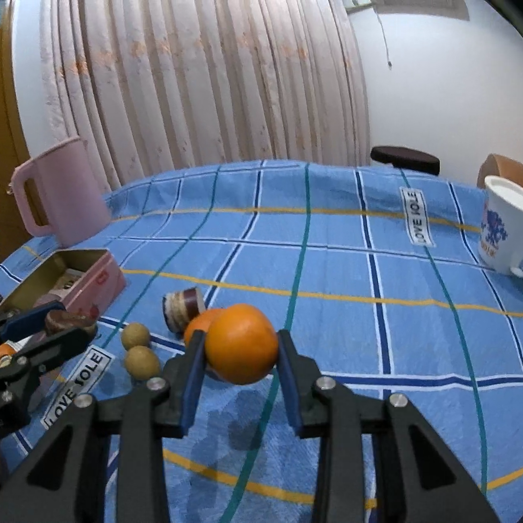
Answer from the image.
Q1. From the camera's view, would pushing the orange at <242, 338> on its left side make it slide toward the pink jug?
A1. No

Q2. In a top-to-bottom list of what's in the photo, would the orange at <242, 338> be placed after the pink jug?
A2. Yes

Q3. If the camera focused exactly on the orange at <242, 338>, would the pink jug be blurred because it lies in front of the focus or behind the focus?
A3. Behind the focus

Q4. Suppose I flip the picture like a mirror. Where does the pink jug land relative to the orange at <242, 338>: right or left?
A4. Right

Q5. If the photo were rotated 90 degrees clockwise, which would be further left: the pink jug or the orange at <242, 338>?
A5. The orange

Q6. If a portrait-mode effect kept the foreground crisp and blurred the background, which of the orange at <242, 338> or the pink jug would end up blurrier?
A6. The pink jug

